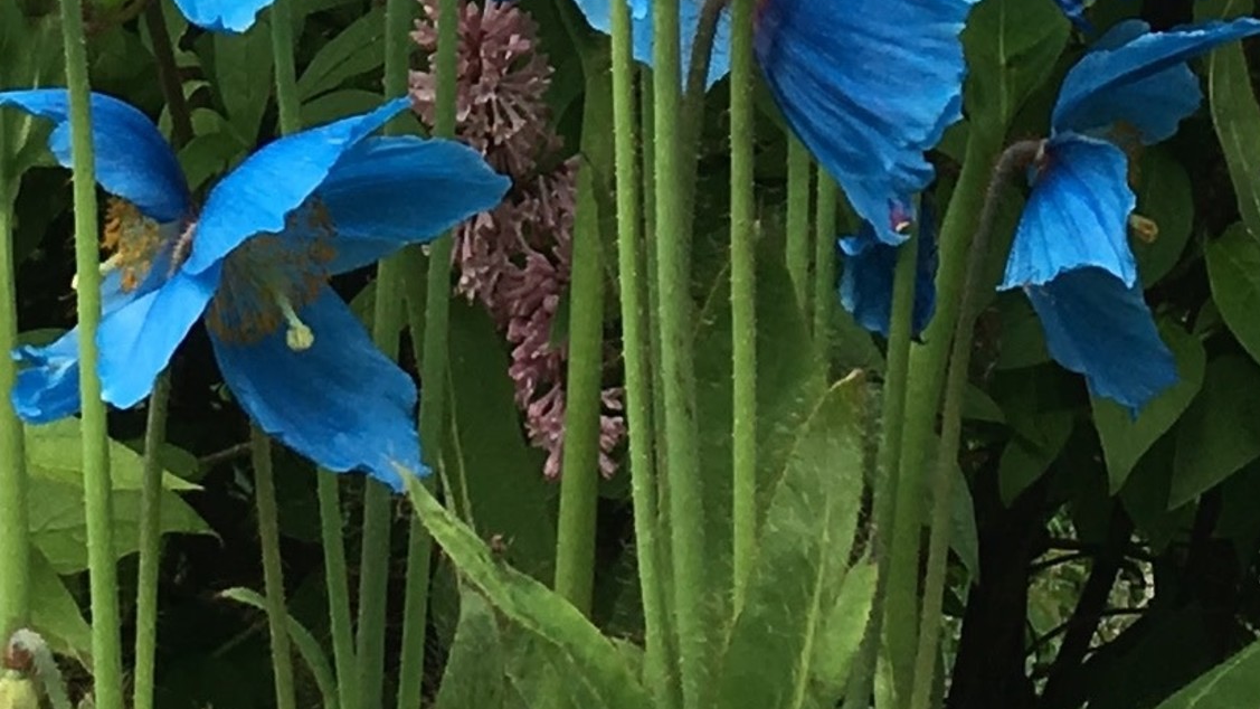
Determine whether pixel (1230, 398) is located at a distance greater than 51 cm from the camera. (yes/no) Yes.
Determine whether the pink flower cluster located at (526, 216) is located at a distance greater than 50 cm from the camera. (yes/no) Yes.
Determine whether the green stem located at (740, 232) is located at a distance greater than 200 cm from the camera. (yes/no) No.
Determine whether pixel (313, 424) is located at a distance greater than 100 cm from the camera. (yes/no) No.
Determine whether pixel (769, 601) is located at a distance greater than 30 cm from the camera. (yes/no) Yes.
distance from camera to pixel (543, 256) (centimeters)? 97.2 cm.
